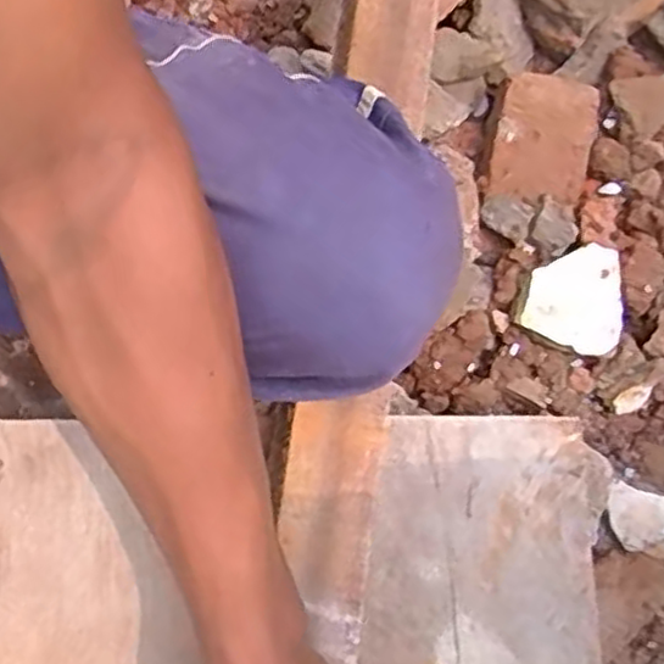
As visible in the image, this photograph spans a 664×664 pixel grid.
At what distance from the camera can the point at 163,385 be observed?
0.296 m

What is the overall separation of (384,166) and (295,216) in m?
0.045

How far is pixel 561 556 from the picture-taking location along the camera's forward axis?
1.848 feet

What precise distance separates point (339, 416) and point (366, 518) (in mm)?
60

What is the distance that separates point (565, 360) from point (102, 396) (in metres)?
0.469

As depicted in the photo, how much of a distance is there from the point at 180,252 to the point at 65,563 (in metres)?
0.274

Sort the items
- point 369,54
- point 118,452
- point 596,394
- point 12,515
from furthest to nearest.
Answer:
point 596,394 > point 369,54 > point 12,515 > point 118,452

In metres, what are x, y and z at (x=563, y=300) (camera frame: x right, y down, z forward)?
(0.184, -0.026, 0.672)

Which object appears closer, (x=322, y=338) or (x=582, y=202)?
(x=322, y=338)

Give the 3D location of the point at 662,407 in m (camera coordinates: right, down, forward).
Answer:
(0.264, 0.061, 0.686)

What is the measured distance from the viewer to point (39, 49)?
21.2 centimetres

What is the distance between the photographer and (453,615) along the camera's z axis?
53.8 cm

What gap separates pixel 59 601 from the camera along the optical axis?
1.535 ft

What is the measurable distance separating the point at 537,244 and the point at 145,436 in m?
0.481

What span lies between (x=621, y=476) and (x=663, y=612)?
106mm

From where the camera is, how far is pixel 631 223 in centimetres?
72.1

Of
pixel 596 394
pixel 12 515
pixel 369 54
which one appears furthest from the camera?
pixel 596 394

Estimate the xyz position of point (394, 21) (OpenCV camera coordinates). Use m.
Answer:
(0.040, -0.206, 0.538)

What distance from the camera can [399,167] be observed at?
34.8 cm

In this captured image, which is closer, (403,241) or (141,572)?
(403,241)

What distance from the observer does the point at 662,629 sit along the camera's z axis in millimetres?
662

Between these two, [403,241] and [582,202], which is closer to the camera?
[403,241]

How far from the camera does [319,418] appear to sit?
467mm
